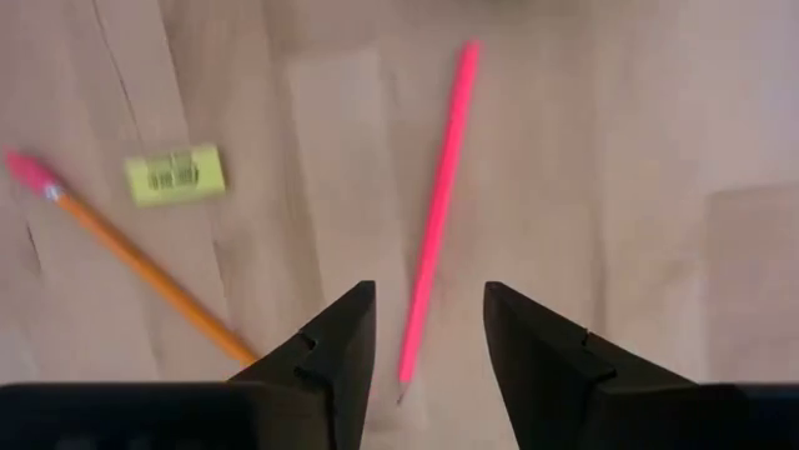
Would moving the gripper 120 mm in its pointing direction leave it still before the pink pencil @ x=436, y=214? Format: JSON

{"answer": false}

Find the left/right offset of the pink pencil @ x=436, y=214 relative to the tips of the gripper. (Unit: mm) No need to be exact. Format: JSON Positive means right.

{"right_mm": 8}

